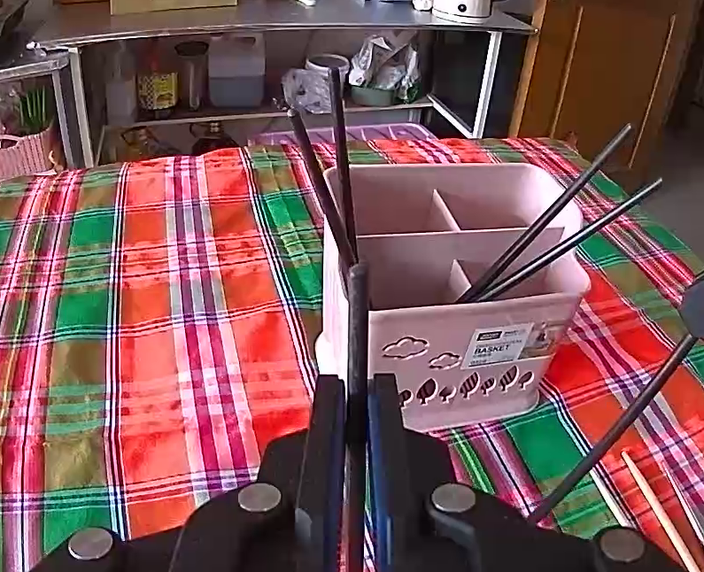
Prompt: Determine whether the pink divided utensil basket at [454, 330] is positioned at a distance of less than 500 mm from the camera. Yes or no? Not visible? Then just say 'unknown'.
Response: Yes

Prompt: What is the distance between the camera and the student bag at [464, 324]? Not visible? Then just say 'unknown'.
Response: unknown

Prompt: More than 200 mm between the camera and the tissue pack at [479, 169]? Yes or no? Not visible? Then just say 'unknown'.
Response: unknown

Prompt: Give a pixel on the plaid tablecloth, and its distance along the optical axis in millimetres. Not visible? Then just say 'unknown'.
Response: [100, 339], 374 mm

